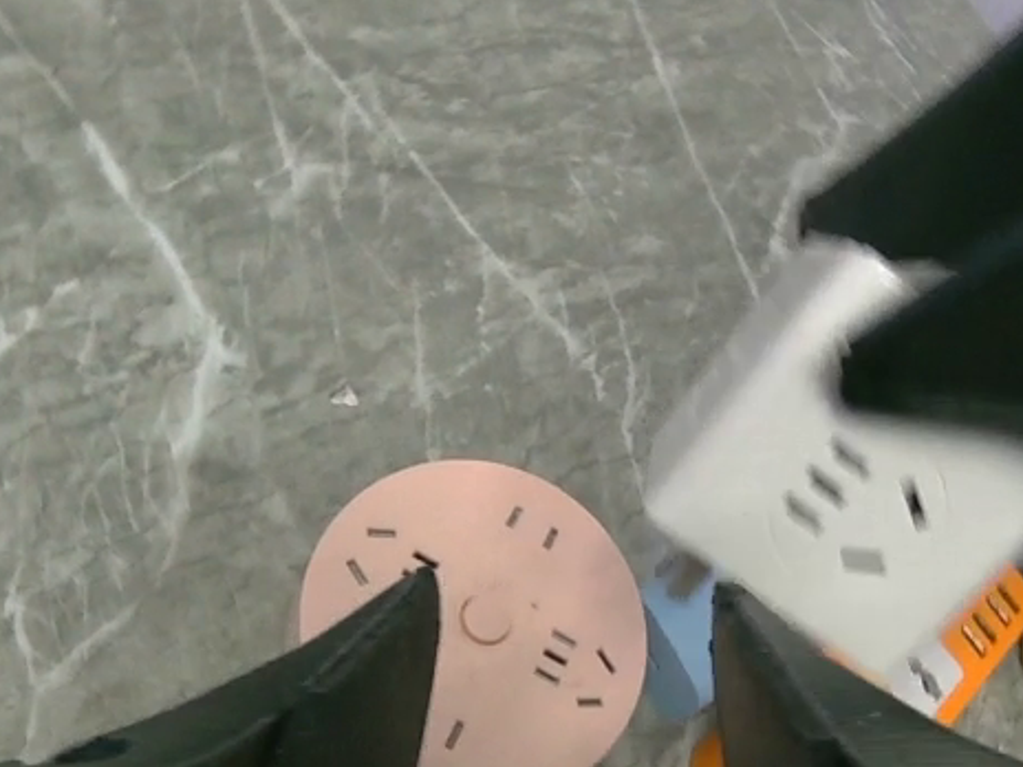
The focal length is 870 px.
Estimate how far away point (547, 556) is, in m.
0.258
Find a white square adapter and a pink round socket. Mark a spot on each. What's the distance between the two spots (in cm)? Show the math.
White square adapter: at (863, 523), depth ≈ 14.9 cm
Pink round socket: at (539, 675), depth ≈ 24.1 cm
Gap in the image plane ≈ 7.8 cm
Depth gap = 24.1 − 14.9 = 9.2 cm
Distance = √(gap in the image plane² + depth gap²) = √(7.8² + 9.2²) = 12.1 cm
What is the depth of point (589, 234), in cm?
36.8
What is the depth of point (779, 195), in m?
0.441
